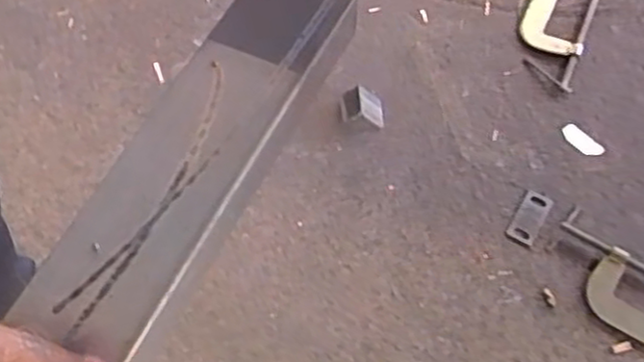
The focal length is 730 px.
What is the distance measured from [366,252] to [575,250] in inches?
13.06

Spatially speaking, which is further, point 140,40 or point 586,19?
point 586,19

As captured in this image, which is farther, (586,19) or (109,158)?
(586,19)

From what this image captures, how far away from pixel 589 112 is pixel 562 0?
256 mm

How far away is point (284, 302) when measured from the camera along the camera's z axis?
3.530 feet

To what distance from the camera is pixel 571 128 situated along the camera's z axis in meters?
1.327

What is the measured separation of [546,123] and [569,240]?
9.05 inches

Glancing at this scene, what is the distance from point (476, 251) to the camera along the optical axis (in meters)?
1.183

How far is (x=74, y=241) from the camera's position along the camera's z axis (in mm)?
264

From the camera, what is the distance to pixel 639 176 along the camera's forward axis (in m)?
1.298

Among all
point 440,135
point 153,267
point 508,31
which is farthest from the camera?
point 508,31

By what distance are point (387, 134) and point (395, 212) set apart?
155 mm

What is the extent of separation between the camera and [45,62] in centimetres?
124.3

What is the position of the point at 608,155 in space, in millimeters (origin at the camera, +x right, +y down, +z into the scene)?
(481, -44, 1307)

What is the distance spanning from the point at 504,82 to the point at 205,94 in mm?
1128

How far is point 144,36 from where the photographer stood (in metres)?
1.299

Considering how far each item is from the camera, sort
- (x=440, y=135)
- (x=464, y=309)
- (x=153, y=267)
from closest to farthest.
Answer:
(x=153, y=267)
(x=464, y=309)
(x=440, y=135)

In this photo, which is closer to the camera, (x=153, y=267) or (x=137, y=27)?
(x=153, y=267)

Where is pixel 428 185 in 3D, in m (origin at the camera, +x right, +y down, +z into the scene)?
(0.172, 0.007, 1.236)

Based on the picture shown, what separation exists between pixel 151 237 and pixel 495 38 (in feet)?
4.043

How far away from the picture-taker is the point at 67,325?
0.251m

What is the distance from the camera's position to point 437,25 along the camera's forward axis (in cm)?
144.1

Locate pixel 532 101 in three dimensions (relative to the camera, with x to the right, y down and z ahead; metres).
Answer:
(0.367, -0.141, 1.343)
